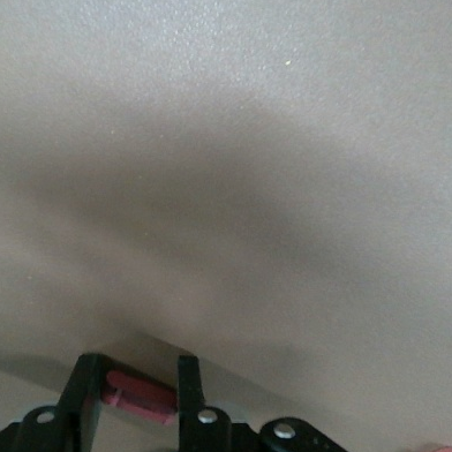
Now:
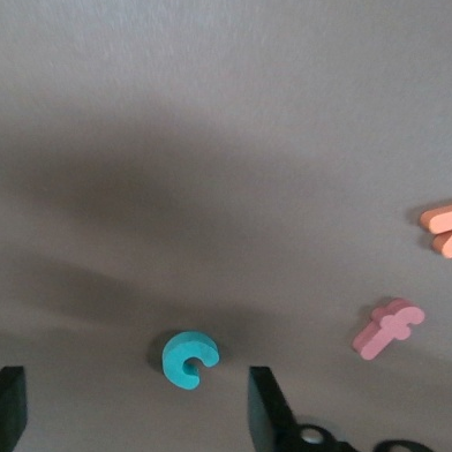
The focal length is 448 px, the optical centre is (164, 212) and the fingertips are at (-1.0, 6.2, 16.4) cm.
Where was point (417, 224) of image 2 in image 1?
out of view
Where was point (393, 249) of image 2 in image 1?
[449, 387]
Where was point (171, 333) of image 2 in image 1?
out of view
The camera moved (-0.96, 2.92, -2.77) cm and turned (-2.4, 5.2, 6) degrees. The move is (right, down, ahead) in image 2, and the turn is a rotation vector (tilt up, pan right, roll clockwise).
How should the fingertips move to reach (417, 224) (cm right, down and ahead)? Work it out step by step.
Match in image 1: out of view, so can't triangulate
Depth ~ 19.1 cm
Right of the camera = (x - centre x) * depth / focal length = (417 - 164) * 19.1 / 448 = 10.8 cm
Down from the camera = (y - centre y) * depth / focal length = (224 - 212) * 19.1 / 448 = 0.5 cm
From the fingertips = (right, down, depth) - fingertips = (10.8, 0.5, 19.1) - (-1.0, 6.2, 16.4) = (11.8, -5.7, 2.7) cm
Between the fingers? no
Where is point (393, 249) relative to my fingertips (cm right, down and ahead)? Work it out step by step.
Match in image 1: (449, 387)
Lens distortion: small
Without the rotation = (449, 387) rotated by (2.4, -5.2, -6) degrees = (406, 331)
Shift in y = 331 - 249 = 82 px
Pixels from centre = 331 - 212 = 119 px
Depth = (focal length * move down - pixels from centre * move ahead) / shift = (448 * 2.92 - 119 * (-2.77)) / 82 = (1308.16 - (-329.63)) / 82 = 1637.79 / 82 = 20.0 cm
Right of the camera = (x - centre x) * depth / focal length = (393 - 164) * 20.0 / 448 = 10.2 cm
Down from the camera = (y - centre y) * depth / focal length = (249 - 212) * 20.0 / 448 = 1.7 cm
From the fingertips = (right, down, depth) - fingertips = (10.2, 1.7, 20.0) - (-1.0, 6.2, 16.4) = (11.2, -4.5, 3.6) cm
Between the fingers? no
